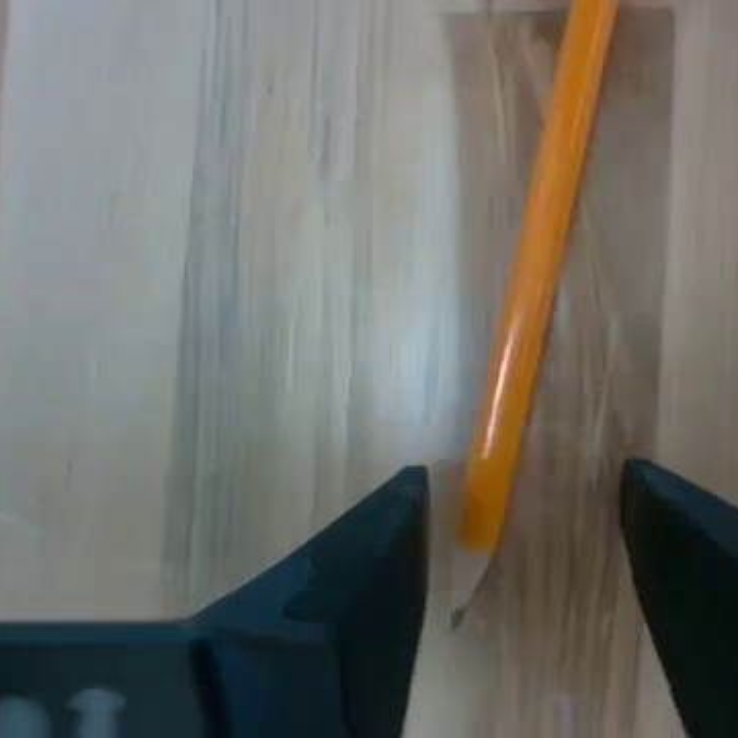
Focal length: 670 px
Does the hand have to go higher or lower in its camera image to point at the long orange wooden pencil at pixel (529, 308)? Answer: up
Measured only along the gripper's pointing direction, how far away from the fingertips is the long orange wooden pencil at pixel (529, 308), in m? Just the number. Answer: 0.013
